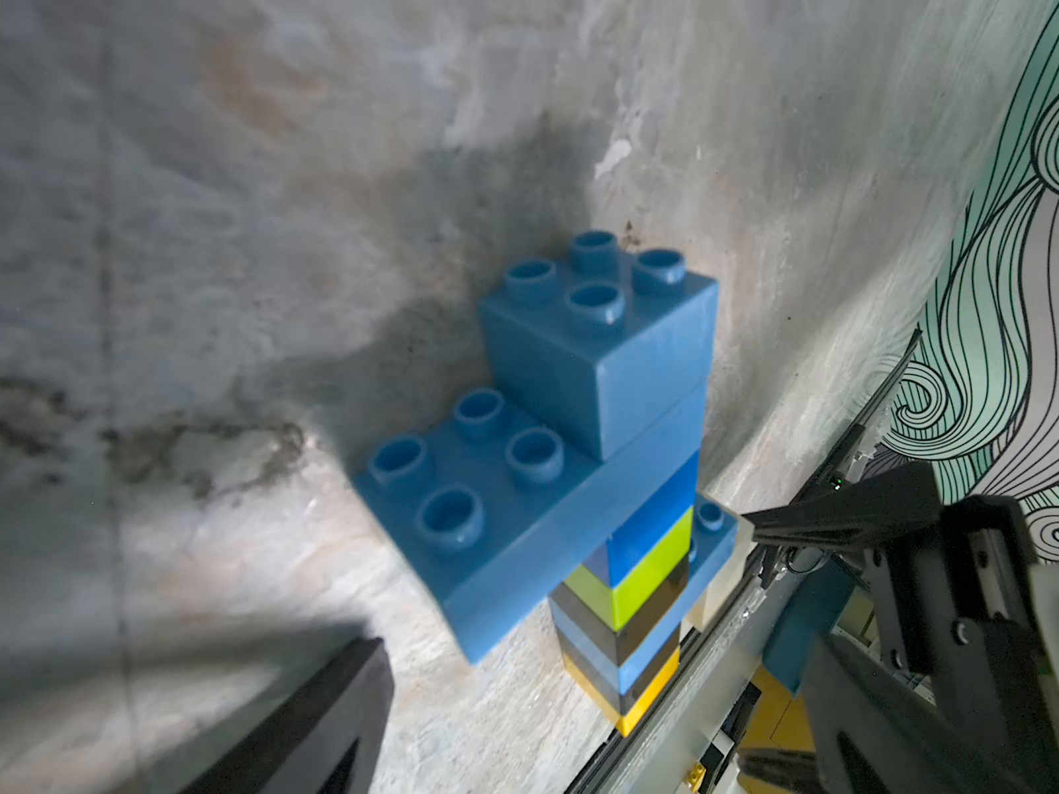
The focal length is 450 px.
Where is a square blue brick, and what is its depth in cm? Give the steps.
Pixel: (644, 527)
Edges: (597, 576), (697, 476)
Apparent size = sqrt((697 - 597)^2 + (576 - 476)^2) = 141 px
Actual size: about 3.2 cm
Distance = focal length * actual size / apparent size = 450 * 3.2 / 141 = 10.2 cm
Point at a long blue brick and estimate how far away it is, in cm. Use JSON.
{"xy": [494, 533], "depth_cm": 6.7}
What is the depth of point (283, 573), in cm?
7.6
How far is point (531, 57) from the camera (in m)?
0.07
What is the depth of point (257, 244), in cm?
5.6
